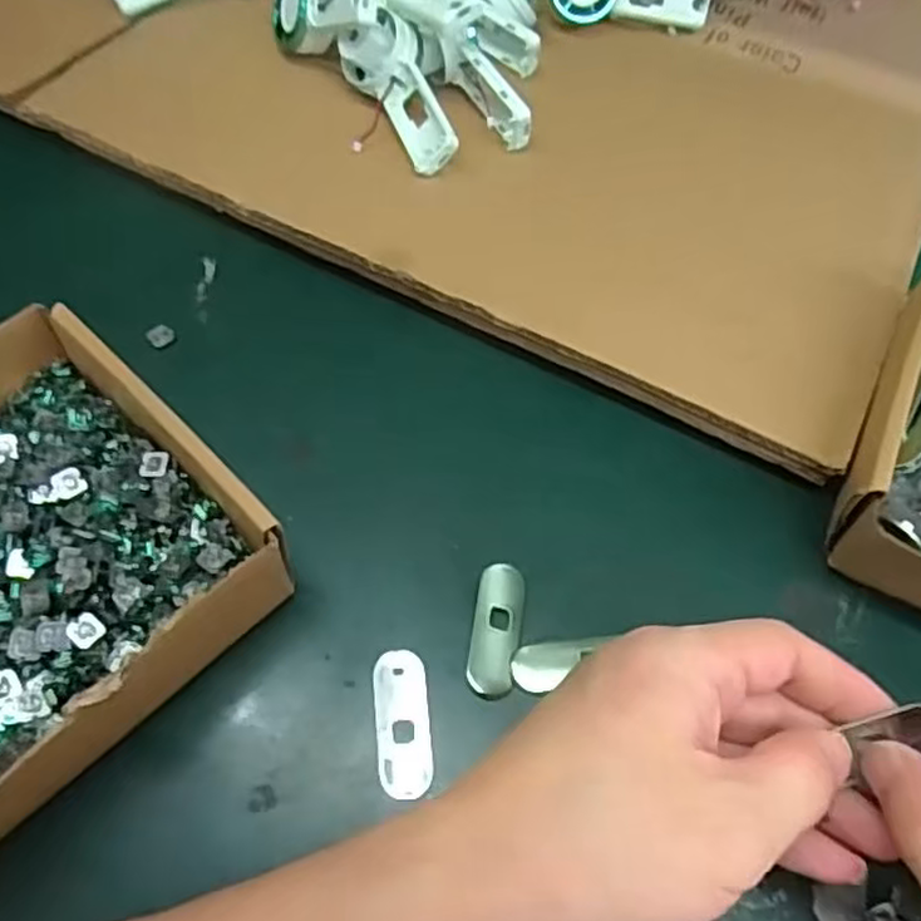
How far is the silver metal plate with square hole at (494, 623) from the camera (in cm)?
30.0
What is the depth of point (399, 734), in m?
0.281
